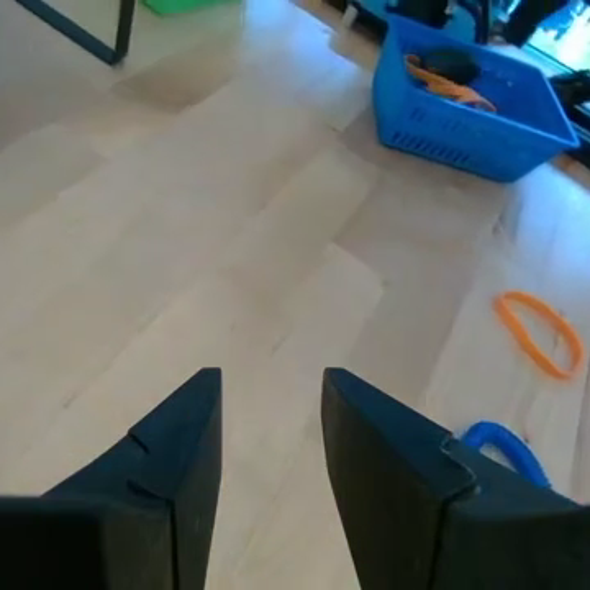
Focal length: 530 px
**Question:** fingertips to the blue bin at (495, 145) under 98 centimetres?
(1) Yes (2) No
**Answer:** 1

